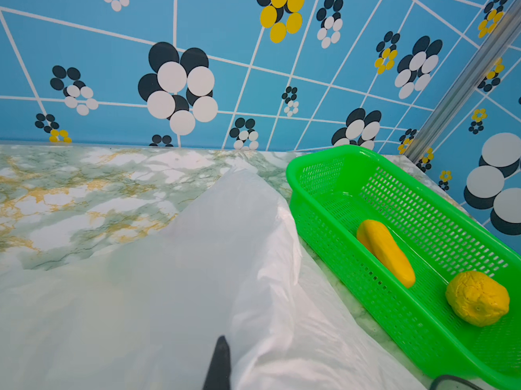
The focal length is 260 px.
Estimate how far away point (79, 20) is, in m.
0.414
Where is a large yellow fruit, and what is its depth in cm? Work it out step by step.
Location: (478, 297)
Edges: (464, 319), (491, 278)
Span in pixels = √((491 − 464)² + (319 − 278)²) = 49 px
True span ≈ 7.0 cm
Distance from the camera = focal length × true span / span in pixels = 260 × 7.0 / 49 = 37.1 cm
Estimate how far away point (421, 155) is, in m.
0.813
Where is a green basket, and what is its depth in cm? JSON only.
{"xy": [349, 185], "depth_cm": 57.2}
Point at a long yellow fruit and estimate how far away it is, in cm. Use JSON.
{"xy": [372, 233], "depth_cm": 44.9}
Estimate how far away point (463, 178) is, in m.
0.719
